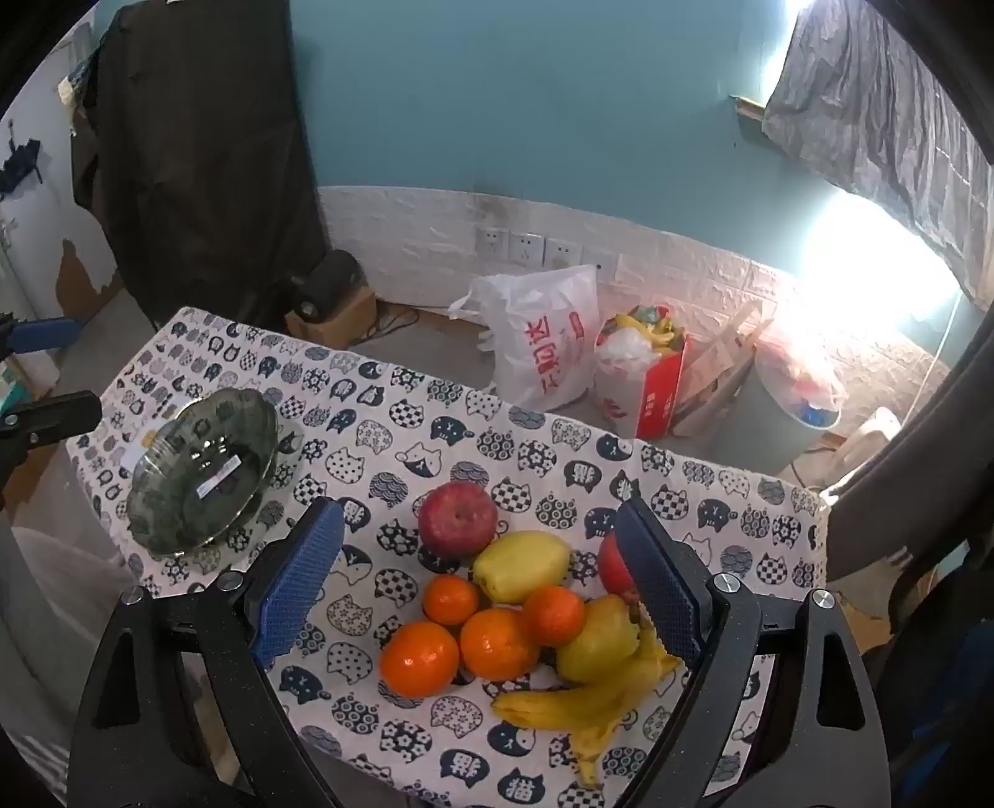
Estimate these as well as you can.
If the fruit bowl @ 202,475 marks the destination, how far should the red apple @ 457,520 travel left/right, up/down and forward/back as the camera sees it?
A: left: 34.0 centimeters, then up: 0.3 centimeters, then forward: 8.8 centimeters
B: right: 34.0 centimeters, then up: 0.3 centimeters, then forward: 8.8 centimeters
A
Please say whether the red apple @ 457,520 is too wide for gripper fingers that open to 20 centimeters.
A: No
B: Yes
A
